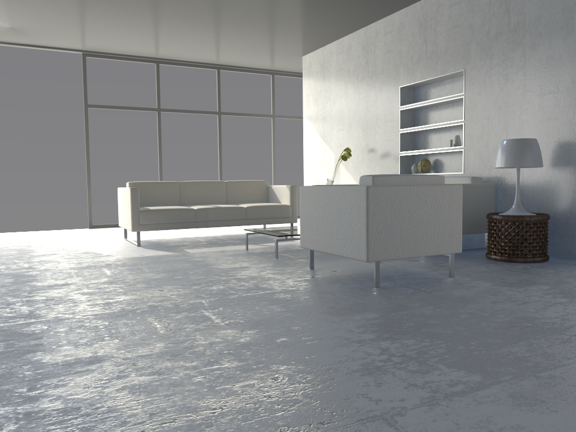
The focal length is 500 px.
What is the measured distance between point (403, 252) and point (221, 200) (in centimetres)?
341

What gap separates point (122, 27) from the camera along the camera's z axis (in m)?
5.98

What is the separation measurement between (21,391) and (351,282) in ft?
6.46

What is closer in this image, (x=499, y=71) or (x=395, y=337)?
(x=395, y=337)

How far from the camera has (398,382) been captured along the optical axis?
1.53 m

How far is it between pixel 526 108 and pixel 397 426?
3.67 m

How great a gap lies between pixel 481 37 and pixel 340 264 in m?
2.54

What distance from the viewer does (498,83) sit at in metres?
4.40

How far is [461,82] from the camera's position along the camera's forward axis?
5041 mm

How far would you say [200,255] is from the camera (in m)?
4.31

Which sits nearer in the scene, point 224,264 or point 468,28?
point 224,264

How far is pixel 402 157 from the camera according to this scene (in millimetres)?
5609

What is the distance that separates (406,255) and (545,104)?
2052 millimetres

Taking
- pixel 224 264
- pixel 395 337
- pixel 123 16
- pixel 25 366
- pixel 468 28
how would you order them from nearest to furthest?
pixel 25 366, pixel 395 337, pixel 224 264, pixel 468 28, pixel 123 16

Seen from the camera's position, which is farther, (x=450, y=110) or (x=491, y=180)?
(x=450, y=110)

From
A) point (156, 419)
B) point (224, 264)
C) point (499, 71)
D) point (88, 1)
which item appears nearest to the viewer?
point (156, 419)

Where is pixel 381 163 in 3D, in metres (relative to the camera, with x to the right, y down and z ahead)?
(1.11, -0.61, 5.89)

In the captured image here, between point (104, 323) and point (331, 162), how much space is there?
16.4ft

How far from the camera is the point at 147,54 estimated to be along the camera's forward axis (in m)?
7.20

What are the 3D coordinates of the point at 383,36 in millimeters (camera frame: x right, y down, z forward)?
(1107, -2074, 5757)

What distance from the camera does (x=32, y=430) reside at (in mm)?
1257

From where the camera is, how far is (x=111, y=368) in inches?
65.9

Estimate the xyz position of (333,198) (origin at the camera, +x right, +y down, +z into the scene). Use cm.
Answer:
(29, -11, 313)
